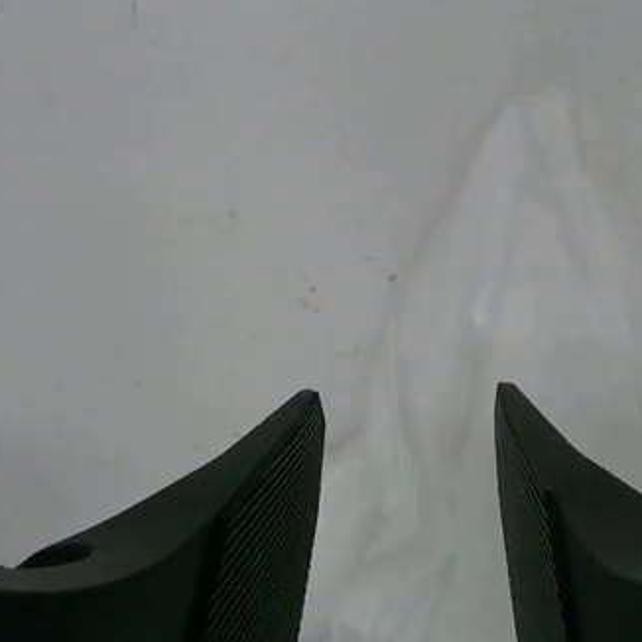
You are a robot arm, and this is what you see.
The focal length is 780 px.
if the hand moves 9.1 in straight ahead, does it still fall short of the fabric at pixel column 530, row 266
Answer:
no
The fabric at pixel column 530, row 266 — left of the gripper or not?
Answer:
no
